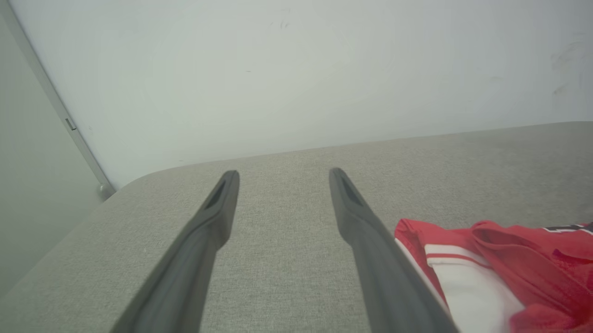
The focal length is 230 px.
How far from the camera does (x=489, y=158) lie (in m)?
0.349

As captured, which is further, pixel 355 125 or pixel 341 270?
pixel 355 125

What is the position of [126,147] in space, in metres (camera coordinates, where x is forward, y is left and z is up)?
(0.706, 0.542, 0.038)

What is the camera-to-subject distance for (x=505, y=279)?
0.162m

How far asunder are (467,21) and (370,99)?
0.940ft

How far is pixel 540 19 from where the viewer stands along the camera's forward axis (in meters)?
0.520

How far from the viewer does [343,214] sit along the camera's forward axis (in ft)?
0.272

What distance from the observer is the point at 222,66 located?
585 millimetres

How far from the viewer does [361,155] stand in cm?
42.4

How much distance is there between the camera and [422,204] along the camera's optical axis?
0.920ft

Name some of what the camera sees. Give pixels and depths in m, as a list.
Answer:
- garment (500,273): 0.165 m
- grey door frame strip (60,115): 0.623 m

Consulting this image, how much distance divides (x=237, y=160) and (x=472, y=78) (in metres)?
0.646

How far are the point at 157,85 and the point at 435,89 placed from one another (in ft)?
2.486

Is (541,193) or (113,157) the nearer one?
(541,193)

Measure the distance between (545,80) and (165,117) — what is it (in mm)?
1078

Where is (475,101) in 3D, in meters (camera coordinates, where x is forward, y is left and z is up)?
(0.619, -0.500, 0.162)

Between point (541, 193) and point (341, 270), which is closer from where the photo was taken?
point (341, 270)

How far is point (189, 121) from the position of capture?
0.657m
